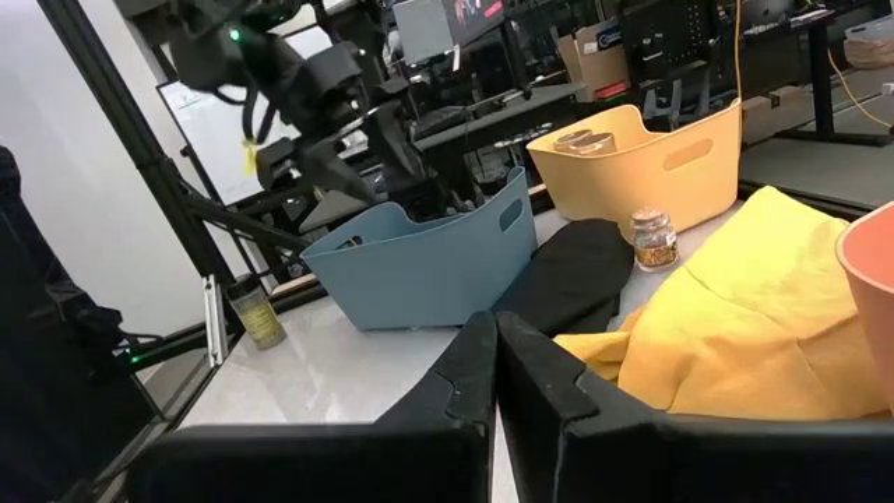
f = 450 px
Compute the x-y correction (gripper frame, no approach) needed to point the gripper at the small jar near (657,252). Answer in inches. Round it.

8 in right, 4 in down.

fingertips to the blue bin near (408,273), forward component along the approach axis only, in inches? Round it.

13 in.

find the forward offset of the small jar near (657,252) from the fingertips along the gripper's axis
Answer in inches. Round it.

13 in.

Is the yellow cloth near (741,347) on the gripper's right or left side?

Right.

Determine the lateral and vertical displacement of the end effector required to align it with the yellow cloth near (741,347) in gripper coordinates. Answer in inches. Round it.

6 in right, 4 in down.

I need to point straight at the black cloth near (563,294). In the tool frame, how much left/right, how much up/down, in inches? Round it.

4 in right, 5 in down.

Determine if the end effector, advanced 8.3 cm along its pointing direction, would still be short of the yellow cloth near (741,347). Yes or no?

Yes.

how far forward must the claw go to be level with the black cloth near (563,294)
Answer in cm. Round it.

29 cm.

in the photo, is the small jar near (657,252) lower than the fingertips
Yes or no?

No.

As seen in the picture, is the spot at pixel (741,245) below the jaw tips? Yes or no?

No.

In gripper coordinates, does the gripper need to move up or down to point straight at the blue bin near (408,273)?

Down.

